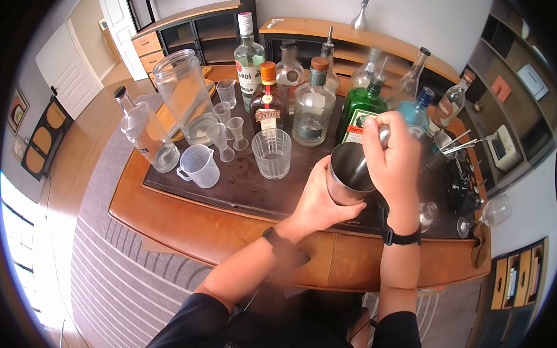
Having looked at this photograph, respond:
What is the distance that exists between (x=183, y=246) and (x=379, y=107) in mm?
537

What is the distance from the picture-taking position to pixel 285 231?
1.001 feet

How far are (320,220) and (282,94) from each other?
287mm

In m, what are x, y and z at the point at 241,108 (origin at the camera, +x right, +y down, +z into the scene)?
(-0.121, -0.211, 0.572)

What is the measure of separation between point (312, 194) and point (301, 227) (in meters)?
0.059

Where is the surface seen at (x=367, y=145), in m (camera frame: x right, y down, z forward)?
(0.106, -0.035, 0.203)

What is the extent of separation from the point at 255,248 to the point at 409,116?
432 millimetres

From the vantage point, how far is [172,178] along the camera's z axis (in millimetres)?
460

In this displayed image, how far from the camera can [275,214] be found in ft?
1.343

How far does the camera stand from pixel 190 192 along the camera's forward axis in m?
0.438

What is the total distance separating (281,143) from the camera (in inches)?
16.88

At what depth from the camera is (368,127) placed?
0.200m

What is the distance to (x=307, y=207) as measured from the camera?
297mm

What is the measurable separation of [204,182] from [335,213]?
31.3 centimetres

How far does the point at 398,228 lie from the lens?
0.222 meters

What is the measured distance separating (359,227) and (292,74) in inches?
15.78

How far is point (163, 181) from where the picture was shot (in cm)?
45.4

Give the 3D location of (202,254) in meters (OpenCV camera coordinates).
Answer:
(-0.172, 0.179, 0.366)
